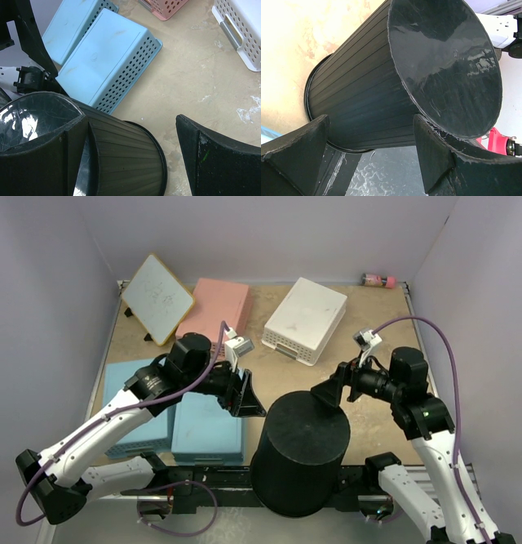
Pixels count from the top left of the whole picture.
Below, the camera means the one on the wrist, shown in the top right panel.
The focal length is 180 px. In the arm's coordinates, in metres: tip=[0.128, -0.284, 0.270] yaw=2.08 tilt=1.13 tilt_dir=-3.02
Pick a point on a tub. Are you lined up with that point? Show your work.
Tub: at (365, 91)
Going straight down, the gripper lands at: (293, 117)
Error right in the picture ≈ 0.013 m
Error up in the picture ≈ 0.028 m
Picture right, in the arm's axes = (cos(yaw), sin(yaw)) = (cos(2.08), sin(2.08)) = (-0.487, 0.873)
Picture up, in the arm's axes = (-sin(yaw), cos(yaw)) = (-0.873, -0.487)
Move = error right × picture right + error up × picture up = 0.013 × (-0.487, 0.873) + 0.028 × (-0.873, -0.487) = (-0.031, -0.002) m
New position = tip + move = (0.128, -0.284) + (-0.031, -0.002) = (0.097, -0.286) m
Distance to move = √((-0.031)² + (-0.002)²) = 0.031 m
Lined up (within 0.02 m)? 0.031 ≥ 0.02, so no
